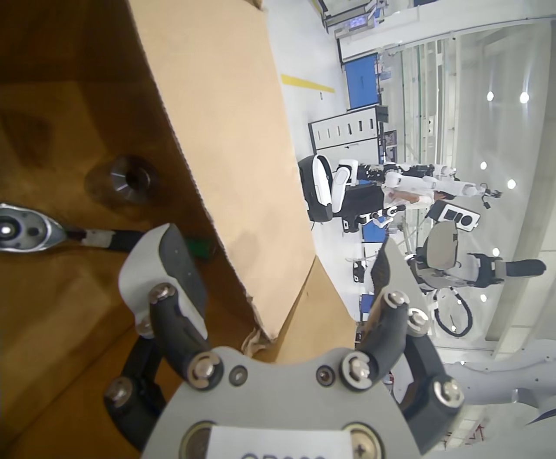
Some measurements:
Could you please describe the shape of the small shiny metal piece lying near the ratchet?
It looks like a short, round cylinder with an opening at its end.
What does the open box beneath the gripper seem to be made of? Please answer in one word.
Cardboard
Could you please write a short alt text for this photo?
A two-fingered robot gripper reaches over the edge of an open container holding a ratchet, with a bright workspace in the background.
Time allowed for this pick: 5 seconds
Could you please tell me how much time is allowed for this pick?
5 seconds
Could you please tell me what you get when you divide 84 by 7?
Dividing 84 by 7 gives 12.
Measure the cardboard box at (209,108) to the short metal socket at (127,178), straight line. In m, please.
0.107 meters
